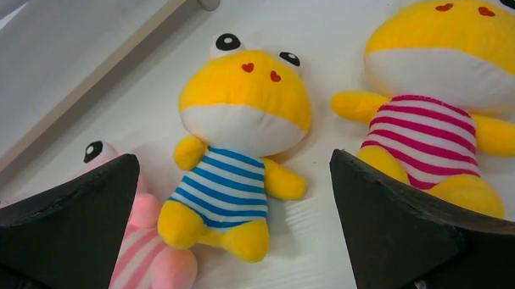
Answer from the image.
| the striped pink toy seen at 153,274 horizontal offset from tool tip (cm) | left by 7.1 |
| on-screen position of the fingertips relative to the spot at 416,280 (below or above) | above |
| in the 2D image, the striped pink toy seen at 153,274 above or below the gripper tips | below |
